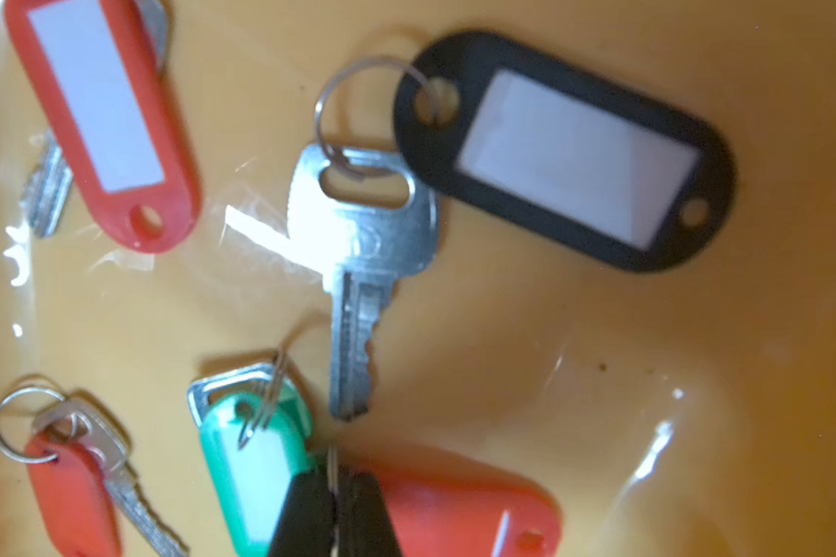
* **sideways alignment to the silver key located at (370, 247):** Right by 0.4 centimetres.
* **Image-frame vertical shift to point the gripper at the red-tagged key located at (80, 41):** Up.
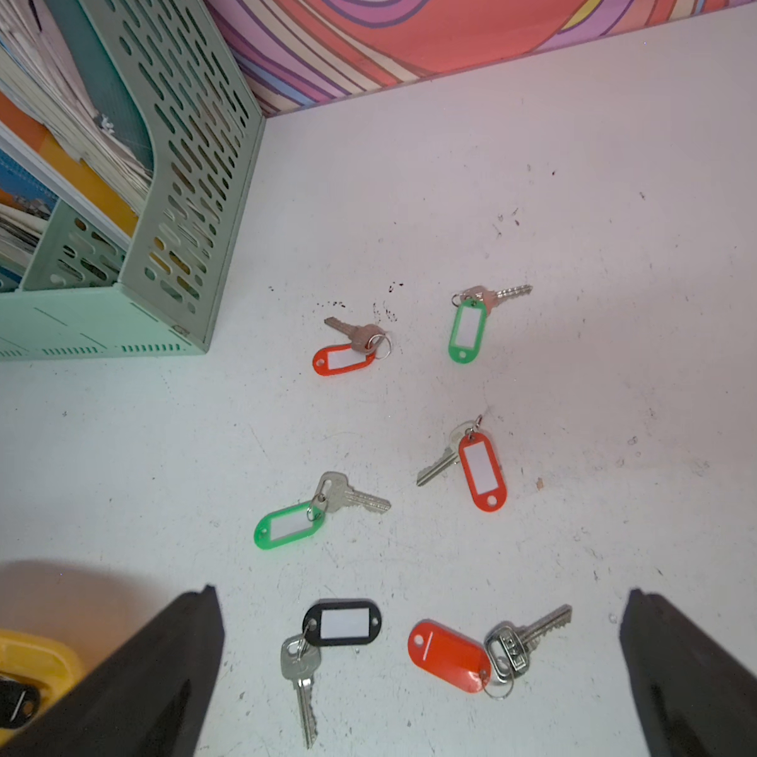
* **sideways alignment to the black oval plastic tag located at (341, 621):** Left by 5.5 centimetres.
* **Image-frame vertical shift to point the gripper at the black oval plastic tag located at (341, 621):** Down.
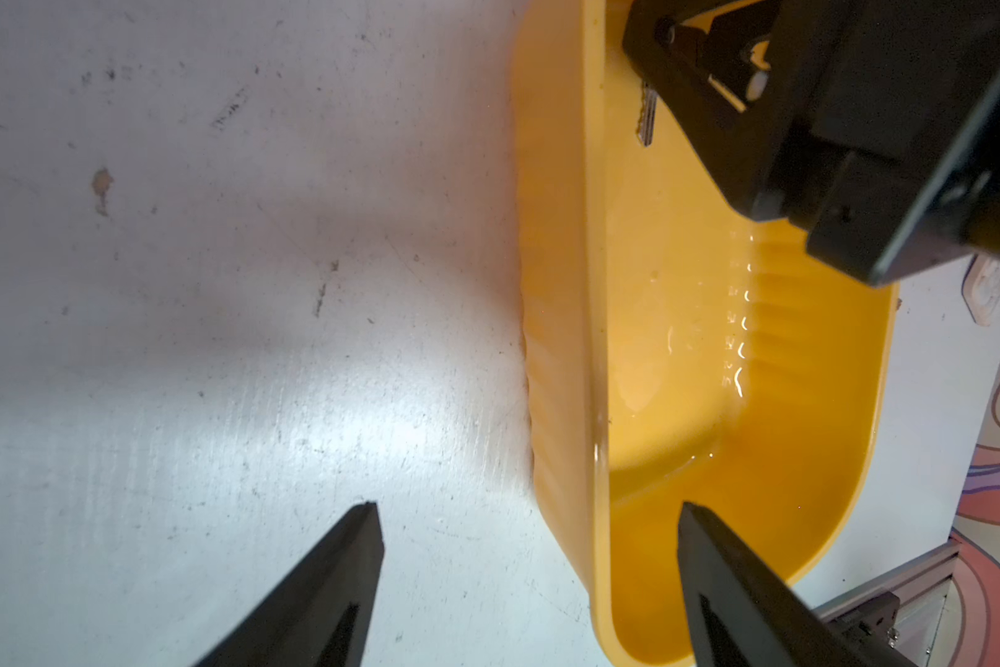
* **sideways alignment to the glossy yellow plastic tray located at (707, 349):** Right by 9.8 centimetres.
